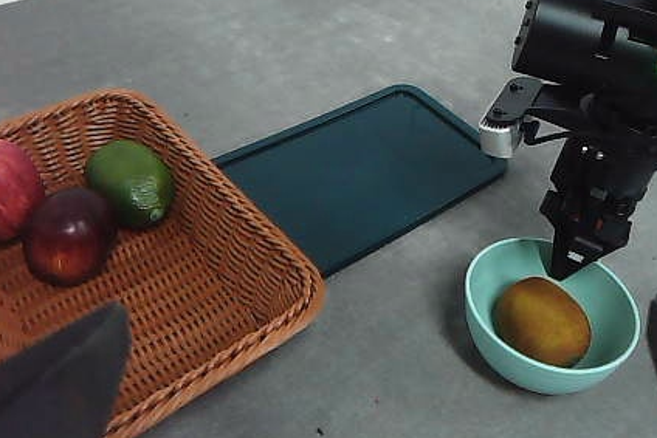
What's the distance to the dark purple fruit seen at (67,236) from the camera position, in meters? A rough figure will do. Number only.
0.48
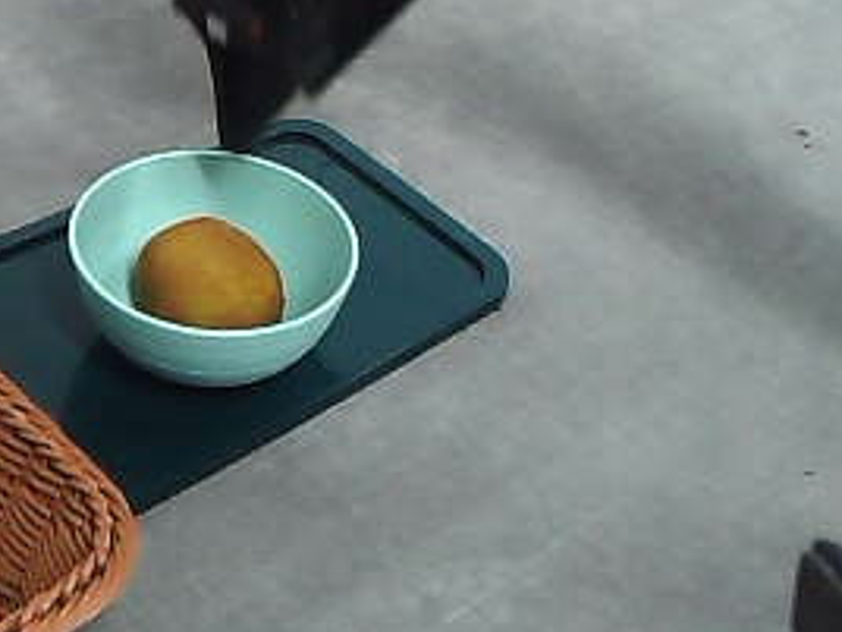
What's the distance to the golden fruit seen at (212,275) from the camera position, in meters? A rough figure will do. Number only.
0.59
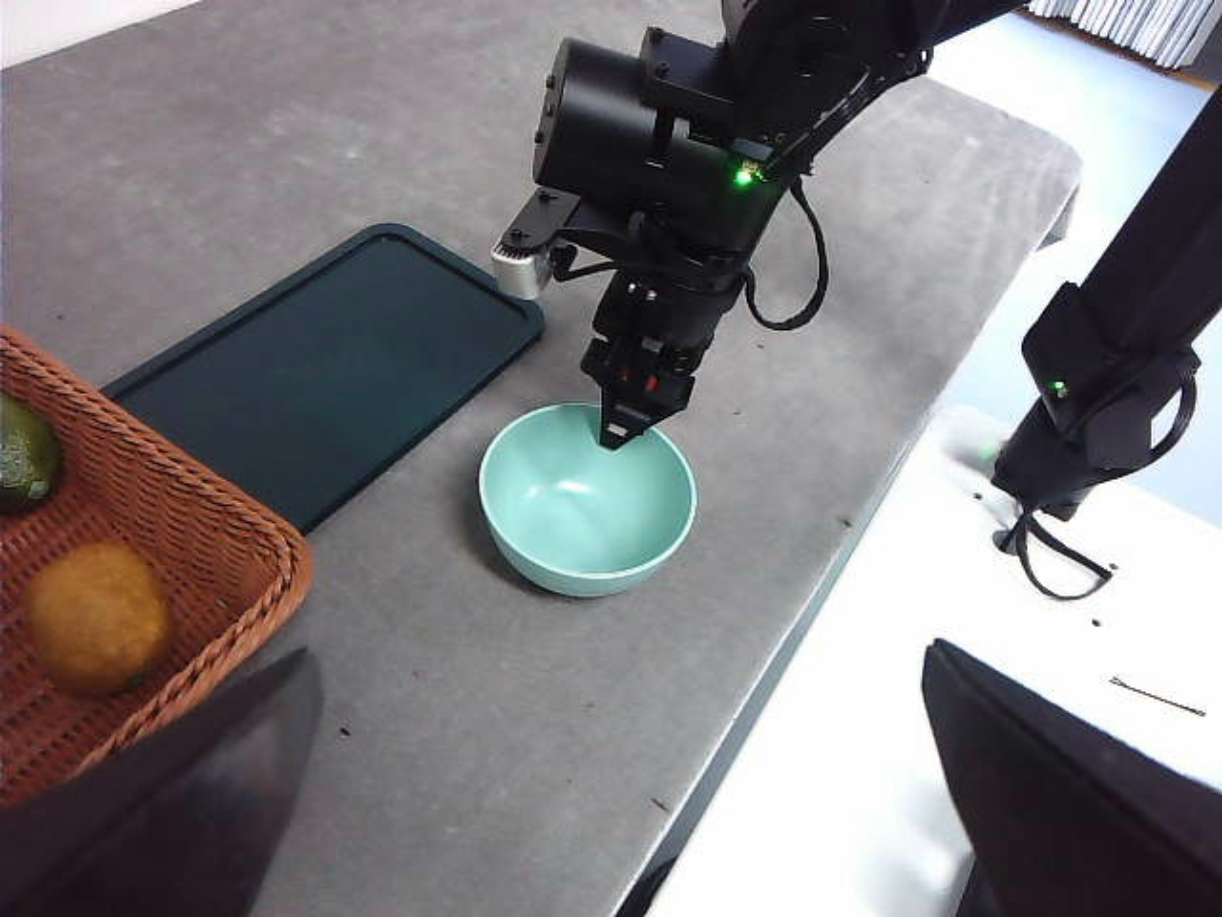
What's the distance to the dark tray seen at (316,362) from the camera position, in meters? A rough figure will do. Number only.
0.57
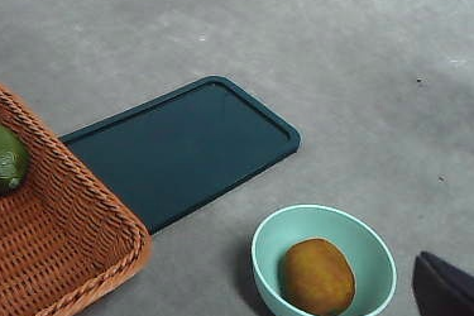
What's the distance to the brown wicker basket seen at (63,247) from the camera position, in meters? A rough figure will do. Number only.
0.51
